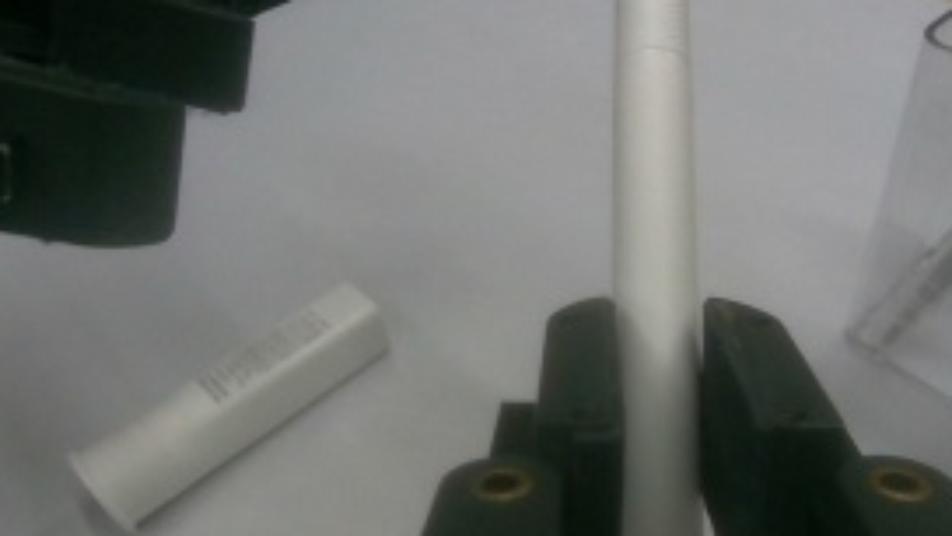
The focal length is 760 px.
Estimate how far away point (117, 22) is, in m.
0.170
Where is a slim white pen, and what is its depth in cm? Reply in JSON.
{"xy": [950, 264], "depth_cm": 19.2}
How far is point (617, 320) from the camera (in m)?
0.094
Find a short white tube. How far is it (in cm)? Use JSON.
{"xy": [145, 464], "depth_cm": 20.0}
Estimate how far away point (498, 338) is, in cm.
24.7
